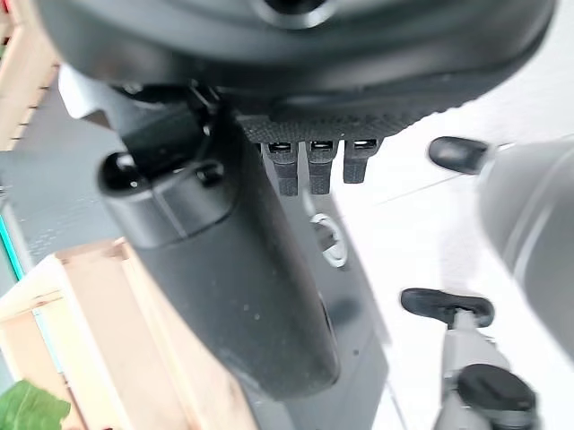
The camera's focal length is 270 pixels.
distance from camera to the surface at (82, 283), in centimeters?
The surface at (82, 283) appears at a camera distance of 29.7 centimeters.
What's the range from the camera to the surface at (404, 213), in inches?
The camera sees the surface at (404, 213) at a depth of 24.5 inches.
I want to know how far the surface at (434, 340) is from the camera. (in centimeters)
The depth of the surface at (434, 340) is 64.3 centimeters.
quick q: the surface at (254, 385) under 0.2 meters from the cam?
Yes
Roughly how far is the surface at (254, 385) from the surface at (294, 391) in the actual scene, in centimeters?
In the real scene, the surface at (254, 385) and the surface at (294, 391) are separated by 1.8 centimeters, point to point.
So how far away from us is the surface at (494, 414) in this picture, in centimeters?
The distance from the camera to the surface at (494, 414) is 30.9 centimeters.
